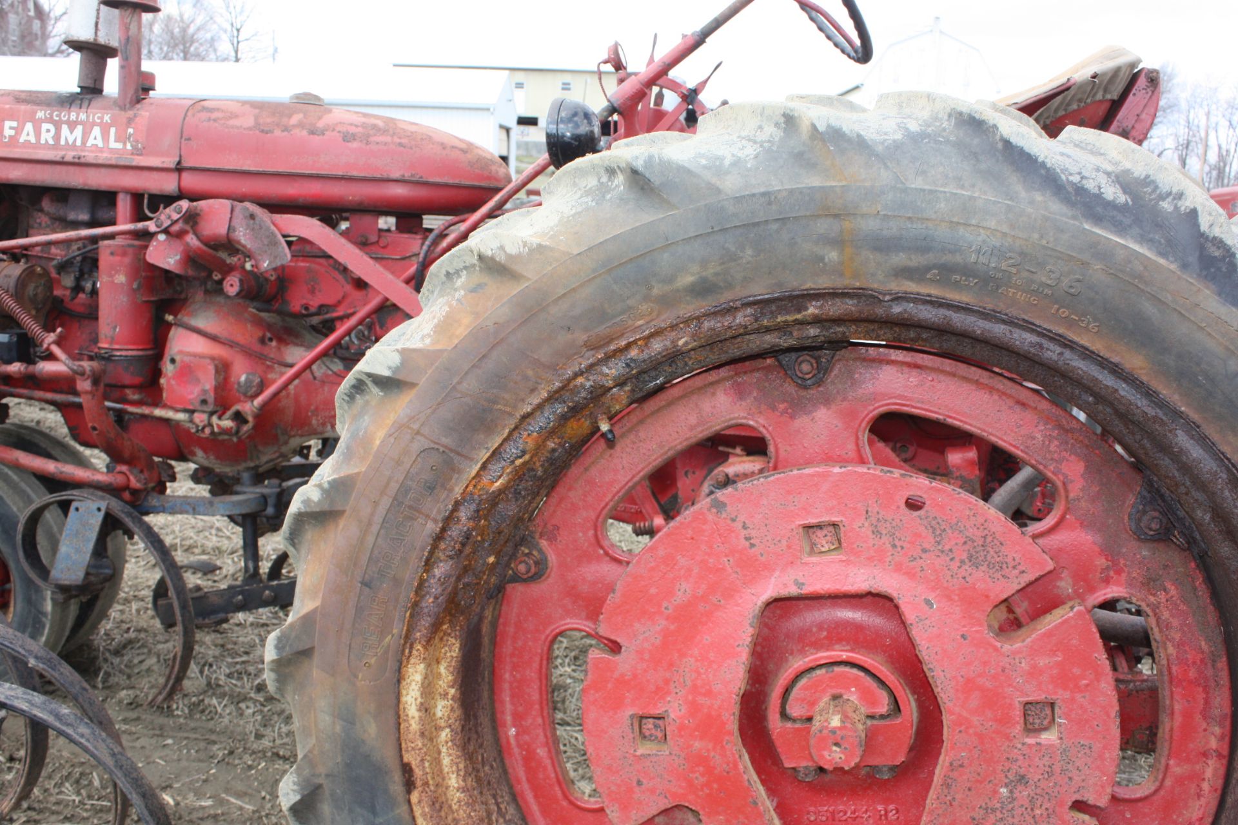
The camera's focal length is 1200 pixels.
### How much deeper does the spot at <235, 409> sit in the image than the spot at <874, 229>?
44 centimetres.

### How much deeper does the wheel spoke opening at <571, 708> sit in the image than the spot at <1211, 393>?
62 centimetres.

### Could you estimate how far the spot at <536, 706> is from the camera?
79 centimetres.

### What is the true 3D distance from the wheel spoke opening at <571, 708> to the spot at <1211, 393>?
80 centimetres.

